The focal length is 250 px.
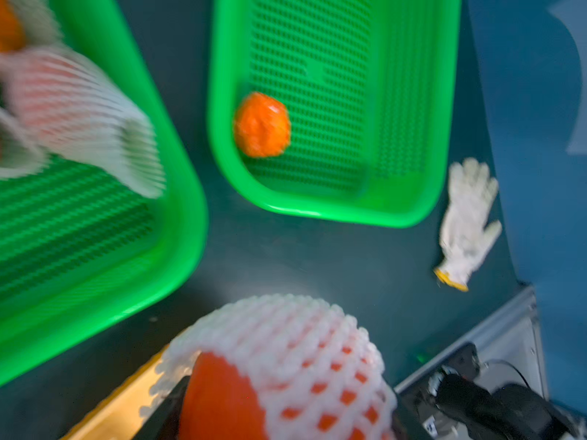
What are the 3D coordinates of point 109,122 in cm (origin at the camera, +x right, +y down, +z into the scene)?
(-13.0, -6.4, 17.1)

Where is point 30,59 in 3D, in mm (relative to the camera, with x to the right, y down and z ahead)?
(-188, -107, 172)

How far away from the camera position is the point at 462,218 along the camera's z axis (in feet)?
1.463

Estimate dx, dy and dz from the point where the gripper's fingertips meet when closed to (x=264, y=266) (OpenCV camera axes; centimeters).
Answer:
(-3.3, 0.2, 22.1)

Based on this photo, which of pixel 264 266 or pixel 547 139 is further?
pixel 547 139

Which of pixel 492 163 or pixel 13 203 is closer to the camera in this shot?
pixel 13 203

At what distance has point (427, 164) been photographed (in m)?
0.307

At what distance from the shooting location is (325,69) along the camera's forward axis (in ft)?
1.118

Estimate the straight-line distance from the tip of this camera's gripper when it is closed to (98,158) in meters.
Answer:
0.194

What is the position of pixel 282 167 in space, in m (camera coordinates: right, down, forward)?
(-0.015, -0.061, 0.317)

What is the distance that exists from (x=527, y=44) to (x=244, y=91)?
485 mm

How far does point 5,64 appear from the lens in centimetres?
17.1

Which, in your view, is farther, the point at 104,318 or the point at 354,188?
the point at 354,188

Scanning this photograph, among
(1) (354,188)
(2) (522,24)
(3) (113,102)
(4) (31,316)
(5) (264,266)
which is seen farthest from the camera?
(2) (522,24)

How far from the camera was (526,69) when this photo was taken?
456 millimetres

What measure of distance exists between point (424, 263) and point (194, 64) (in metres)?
0.429

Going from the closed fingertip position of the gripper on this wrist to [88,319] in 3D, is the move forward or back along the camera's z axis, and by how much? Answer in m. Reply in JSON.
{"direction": "forward", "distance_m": 0.077}

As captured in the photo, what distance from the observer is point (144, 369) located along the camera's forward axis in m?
0.248

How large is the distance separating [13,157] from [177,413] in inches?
8.94

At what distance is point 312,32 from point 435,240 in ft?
1.161

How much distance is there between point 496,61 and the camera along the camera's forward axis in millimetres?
481

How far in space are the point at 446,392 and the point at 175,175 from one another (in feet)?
1.666

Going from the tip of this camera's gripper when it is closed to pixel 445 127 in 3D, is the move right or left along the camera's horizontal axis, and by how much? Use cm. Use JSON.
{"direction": "right", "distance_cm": 18.4}

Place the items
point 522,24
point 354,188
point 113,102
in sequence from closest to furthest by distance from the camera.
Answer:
1. point 113,102
2. point 354,188
3. point 522,24

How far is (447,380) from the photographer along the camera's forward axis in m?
0.424

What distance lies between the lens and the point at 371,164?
1.213ft

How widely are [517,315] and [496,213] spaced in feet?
0.673
